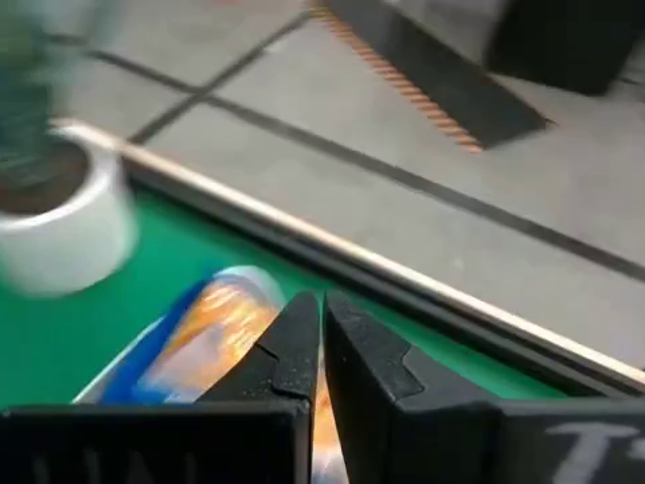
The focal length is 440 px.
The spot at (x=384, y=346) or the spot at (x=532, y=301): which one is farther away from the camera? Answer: the spot at (x=532, y=301)
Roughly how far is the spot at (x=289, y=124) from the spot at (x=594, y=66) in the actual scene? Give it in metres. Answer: 1.44 m
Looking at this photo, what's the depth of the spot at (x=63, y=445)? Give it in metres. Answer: 0.03 m
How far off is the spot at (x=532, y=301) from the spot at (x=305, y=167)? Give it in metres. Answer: 0.93 m
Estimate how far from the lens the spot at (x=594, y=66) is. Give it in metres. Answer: 2.10 m
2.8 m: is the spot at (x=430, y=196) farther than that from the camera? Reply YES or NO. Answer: NO
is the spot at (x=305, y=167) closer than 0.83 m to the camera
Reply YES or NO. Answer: NO
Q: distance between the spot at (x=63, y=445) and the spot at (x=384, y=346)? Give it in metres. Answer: 0.05 m
